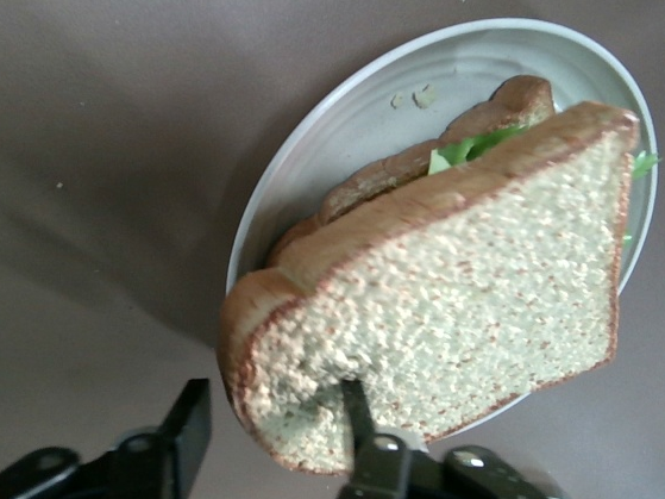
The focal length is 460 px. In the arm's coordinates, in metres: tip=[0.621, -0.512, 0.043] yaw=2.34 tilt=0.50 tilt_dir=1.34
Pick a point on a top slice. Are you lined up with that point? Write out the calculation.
Top slice: pixel (456, 309)
Spot straight below the gripper: (275, 403)
Offset right in the picture ≈ 0.060 m
Offset up in the picture ≈ 0.037 m
Picture right, in the arm's axes = (cos(yaw), sin(yaw)) = (cos(2.34), sin(2.34)) = (-0.696, 0.718)
Picture up, in the arm's axes = (-sin(yaw), cos(yaw)) = (-0.718, -0.696)
Move = offset right × picture right + offset up × picture up = 0.060 × (-0.696, 0.718) + 0.037 × (-0.718, -0.696) = (-0.068, 0.017) m
Target = tip + move = (0.621, -0.512) + (-0.068, 0.017) = (0.553, -0.495) m
Length of the move = √((-0.068)² + 0.017²) = 0.070 m
Lined up (within 0.02 m)? 0.070 ≥ 0.02, so no
